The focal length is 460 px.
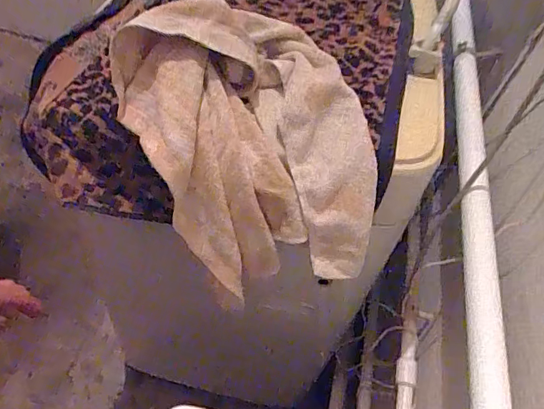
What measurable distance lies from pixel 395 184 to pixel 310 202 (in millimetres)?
99

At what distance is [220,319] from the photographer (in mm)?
1296

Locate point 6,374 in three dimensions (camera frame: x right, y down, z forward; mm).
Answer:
(-648, 415, 1085)

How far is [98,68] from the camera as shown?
0.565m

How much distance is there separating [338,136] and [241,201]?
12.0 centimetres

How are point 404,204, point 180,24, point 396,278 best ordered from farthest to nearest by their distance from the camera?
1. point 396,278
2. point 404,204
3. point 180,24

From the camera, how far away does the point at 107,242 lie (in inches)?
57.60

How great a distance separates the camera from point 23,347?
1.136 metres

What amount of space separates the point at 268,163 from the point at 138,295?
1138 millimetres

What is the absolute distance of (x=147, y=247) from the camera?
143.1 cm

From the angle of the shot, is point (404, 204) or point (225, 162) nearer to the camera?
point (225, 162)

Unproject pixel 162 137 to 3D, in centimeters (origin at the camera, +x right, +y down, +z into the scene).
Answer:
(-10.8, -6.6, 45.1)

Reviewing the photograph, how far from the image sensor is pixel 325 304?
2.407 feet

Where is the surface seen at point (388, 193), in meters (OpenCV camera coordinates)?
(0.128, -0.012, 0.515)

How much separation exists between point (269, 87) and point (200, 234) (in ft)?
0.591

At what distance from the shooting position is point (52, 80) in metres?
0.549

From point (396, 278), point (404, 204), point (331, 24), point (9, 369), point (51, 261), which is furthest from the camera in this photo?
point (51, 261)

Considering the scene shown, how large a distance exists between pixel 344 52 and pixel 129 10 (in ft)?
1.077

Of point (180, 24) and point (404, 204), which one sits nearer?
point (180, 24)

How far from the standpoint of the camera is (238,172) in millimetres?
470

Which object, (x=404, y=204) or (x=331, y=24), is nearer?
(x=404, y=204)

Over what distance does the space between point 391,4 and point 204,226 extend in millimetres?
413

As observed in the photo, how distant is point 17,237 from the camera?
1471 millimetres
